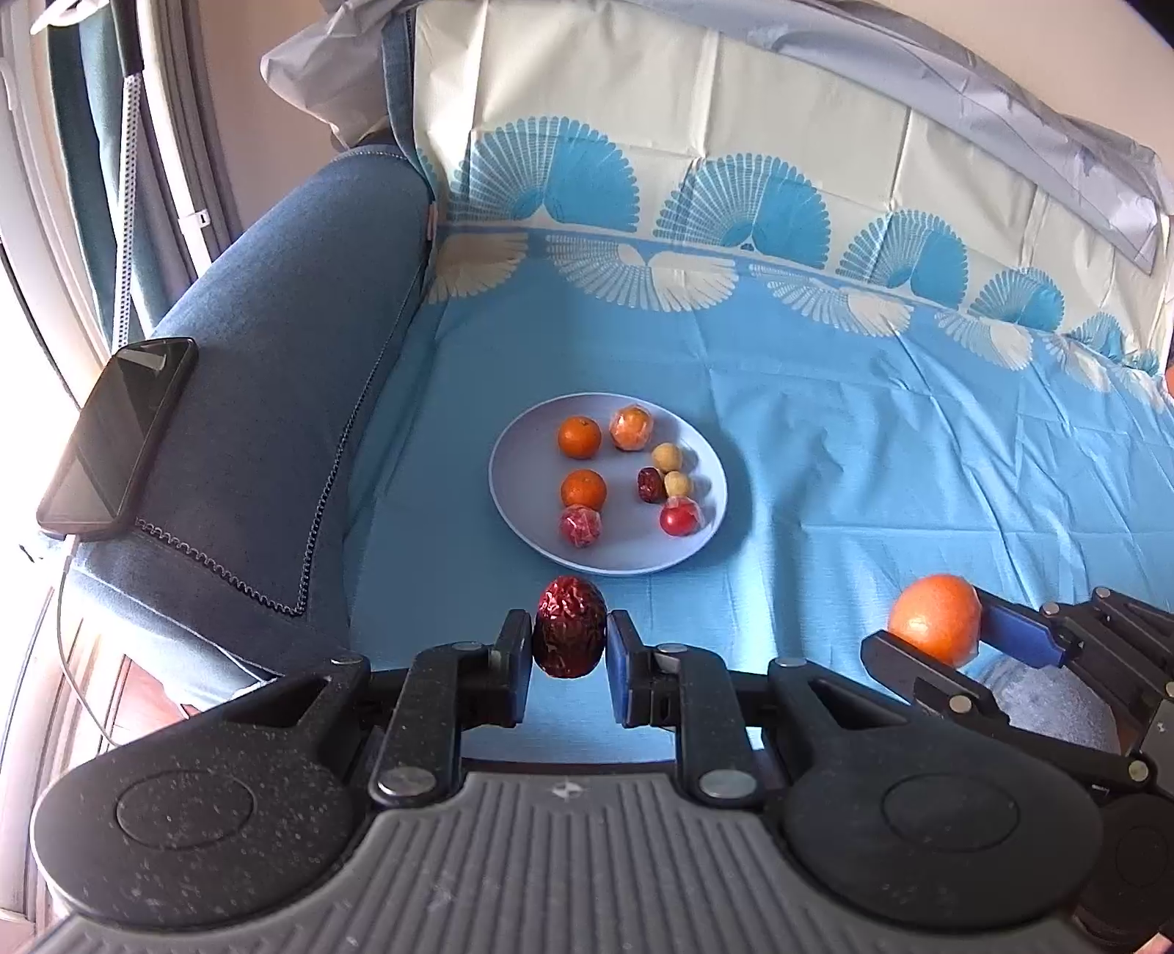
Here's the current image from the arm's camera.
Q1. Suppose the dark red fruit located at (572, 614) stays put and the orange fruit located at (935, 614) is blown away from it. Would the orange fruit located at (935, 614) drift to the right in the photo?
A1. yes

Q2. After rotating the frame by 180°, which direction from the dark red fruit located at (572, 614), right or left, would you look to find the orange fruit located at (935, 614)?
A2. left

